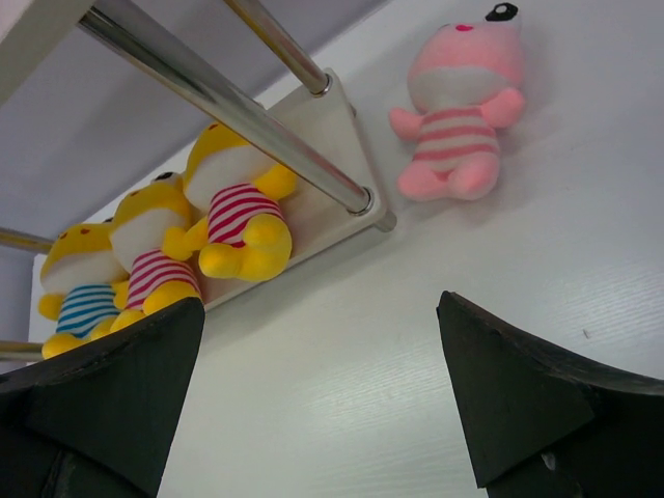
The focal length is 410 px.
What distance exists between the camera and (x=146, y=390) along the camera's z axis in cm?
10.4

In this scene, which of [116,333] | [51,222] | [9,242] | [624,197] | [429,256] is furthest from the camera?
[51,222]

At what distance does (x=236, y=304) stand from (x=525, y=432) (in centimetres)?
48.5

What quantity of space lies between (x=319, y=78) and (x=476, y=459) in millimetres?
413

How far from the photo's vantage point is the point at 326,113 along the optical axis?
44.9 centimetres

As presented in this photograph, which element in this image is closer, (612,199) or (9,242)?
(612,199)

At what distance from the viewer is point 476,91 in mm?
357

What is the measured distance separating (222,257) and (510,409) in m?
0.313

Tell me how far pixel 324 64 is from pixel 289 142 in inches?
13.01

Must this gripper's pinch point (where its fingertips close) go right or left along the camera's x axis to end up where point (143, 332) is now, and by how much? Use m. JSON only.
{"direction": "left", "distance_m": 0.044}

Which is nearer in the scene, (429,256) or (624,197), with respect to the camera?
(624,197)

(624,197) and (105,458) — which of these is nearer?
(105,458)

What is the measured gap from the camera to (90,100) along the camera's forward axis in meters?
0.568

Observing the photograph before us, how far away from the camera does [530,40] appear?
16.43 inches

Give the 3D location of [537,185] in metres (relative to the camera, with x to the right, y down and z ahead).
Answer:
(0.189, -0.062, 0.377)

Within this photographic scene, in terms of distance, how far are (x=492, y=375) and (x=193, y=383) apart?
0.514 meters

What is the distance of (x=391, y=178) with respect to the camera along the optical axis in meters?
0.461

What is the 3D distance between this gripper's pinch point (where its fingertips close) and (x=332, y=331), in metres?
0.309

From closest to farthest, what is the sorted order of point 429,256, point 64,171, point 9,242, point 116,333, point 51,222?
point 116,333
point 429,256
point 9,242
point 64,171
point 51,222

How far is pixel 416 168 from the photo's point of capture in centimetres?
37.9

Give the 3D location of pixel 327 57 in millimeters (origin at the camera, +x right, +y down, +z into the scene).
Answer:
(-9, -269, 565)

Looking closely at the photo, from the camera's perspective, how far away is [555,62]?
0.398 meters

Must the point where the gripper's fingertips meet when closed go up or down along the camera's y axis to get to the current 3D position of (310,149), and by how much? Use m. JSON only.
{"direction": "up", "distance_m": 0.096}

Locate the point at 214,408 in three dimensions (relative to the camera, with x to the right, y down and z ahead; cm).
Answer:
(-15.0, 19.6, 51.1)

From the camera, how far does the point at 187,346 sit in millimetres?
133

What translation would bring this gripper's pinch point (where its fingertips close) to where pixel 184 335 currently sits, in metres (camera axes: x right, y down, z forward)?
(-0.042, 0.008, -0.019)

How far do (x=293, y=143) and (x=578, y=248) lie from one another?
255 mm
